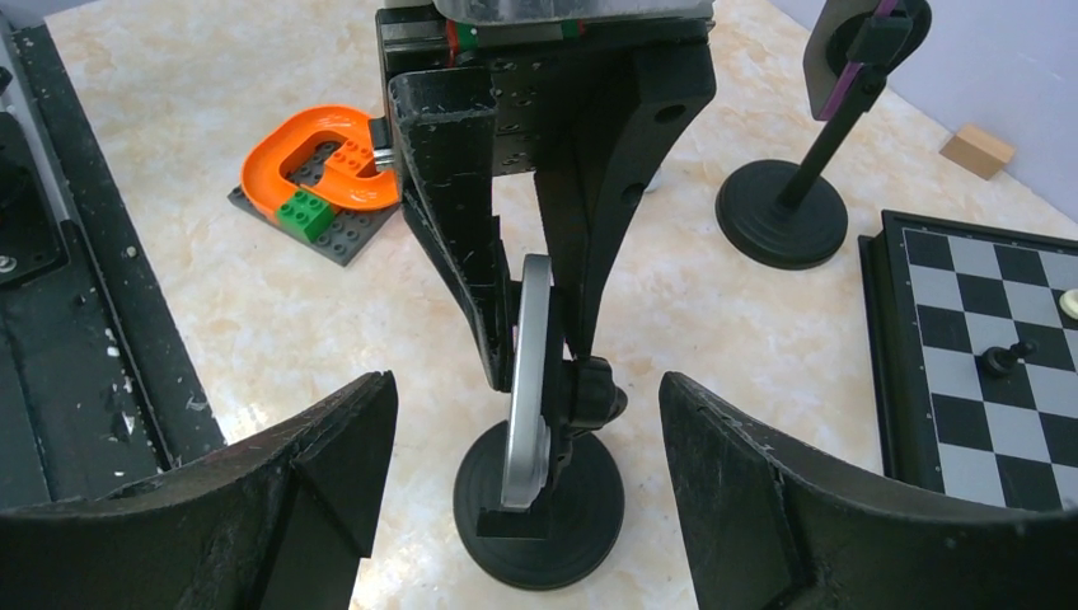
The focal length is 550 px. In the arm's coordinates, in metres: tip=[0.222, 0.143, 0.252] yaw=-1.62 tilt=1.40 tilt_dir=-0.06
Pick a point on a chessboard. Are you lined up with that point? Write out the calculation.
Chessboard: pixel (968, 282)
Where the gripper would land if lowered vertically: (524, 384)
Gap right in the image ≈ 0.346 m
Gap up in the image ≈ 0.169 m
Image right, in the arm's axes = (cos(yaw), sin(yaw)) = (cos(-1.62), sin(-1.62)) = (-0.049, -0.999)
Image up, in the arm's axes = (-sin(yaw), cos(yaw)) = (0.999, -0.049)
Move = gap right · image right + gap up · image up = 0.346 · (-0.049, -0.999) + 0.169 · (0.999, -0.049) = (0.152, -0.354) m
Goal = tip + move = (0.222, 0.143) + (0.152, -0.354) = (0.374, -0.211) m
Distance to move = √(0.152² + (-0.354)²) = 0.385 m
Lined up (within 0.02 m)? 0.385 ≥ 0.02, so no
